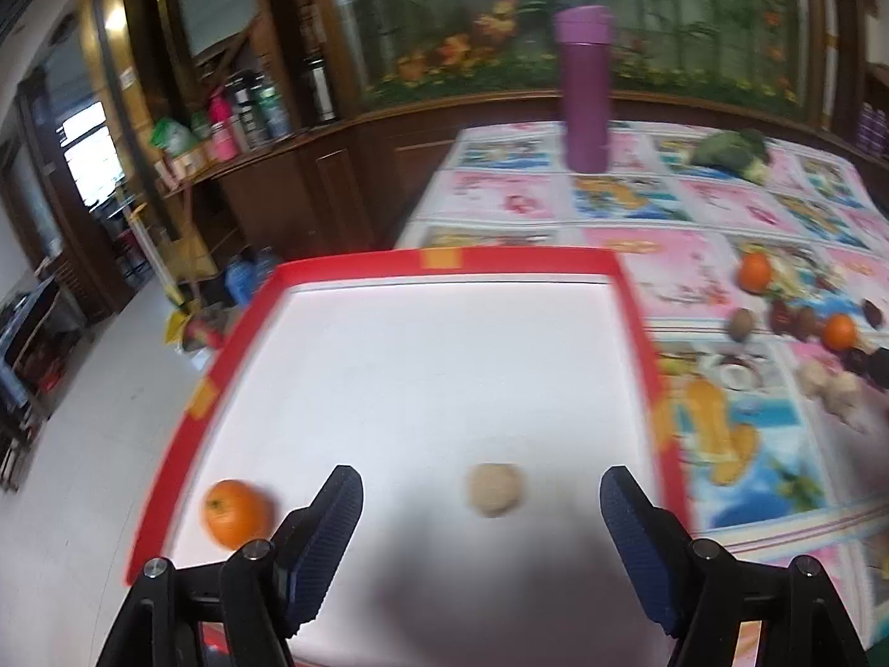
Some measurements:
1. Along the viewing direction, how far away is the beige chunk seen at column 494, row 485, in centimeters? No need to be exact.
16
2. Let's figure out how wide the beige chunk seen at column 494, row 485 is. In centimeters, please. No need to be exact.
2
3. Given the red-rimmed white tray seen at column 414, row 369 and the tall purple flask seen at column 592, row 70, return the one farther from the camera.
tall purple flask
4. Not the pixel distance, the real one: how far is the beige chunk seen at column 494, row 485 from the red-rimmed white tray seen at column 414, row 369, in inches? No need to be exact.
4
